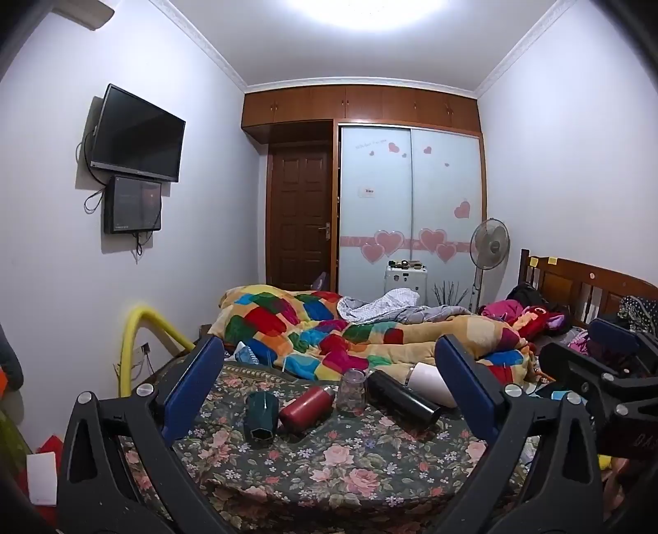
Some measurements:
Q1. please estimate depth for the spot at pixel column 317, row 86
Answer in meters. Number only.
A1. 2.15

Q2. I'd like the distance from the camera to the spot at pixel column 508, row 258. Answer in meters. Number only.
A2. 1.77

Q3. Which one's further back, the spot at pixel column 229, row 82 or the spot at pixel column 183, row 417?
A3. spot at pixel column 229, row 82

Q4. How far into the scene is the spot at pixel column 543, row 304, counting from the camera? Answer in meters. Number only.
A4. 1.04

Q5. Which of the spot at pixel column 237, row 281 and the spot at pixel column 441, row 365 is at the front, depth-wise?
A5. spot at pixel column 441, row 365

